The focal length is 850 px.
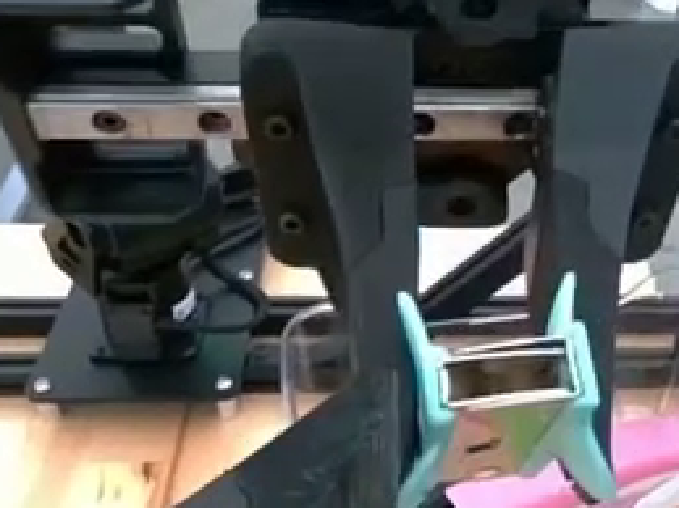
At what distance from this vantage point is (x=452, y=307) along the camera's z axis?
1.684 feet

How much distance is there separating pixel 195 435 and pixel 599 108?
1.424 ft

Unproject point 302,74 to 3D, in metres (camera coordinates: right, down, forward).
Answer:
(-0.006, -0.030, 0.145)

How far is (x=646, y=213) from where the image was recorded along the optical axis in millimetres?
167

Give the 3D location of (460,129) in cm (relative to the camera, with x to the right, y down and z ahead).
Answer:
(2.5, -2.6, 17.4)

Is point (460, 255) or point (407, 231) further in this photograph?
point (460, 255)

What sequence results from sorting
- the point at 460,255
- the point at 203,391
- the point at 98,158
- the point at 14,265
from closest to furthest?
the point at 98,158 < the point at 203,391 < the point at 460,255 < the point at 14,265

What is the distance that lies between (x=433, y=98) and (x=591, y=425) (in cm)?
8.1

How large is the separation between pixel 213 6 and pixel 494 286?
3.044 m

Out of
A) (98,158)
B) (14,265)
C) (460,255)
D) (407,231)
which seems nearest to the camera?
(407,231)

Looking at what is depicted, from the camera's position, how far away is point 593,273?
129mm

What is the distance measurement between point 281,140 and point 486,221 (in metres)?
0.062

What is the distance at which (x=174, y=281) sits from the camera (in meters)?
0.531

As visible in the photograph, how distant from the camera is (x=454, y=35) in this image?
16.0cm

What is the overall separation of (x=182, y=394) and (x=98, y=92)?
1.249 feet

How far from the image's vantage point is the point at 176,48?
17.7 cm

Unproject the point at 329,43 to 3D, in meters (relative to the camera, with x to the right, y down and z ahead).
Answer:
(-0.001, -0.035, 0.145)

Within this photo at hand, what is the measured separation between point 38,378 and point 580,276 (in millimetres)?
474

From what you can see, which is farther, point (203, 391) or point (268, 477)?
point (203, 391)

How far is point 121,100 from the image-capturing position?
0.568 feet

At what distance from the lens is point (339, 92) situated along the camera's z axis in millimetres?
145

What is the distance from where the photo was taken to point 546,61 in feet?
0.545

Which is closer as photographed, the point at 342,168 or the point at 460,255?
the point at 342,168
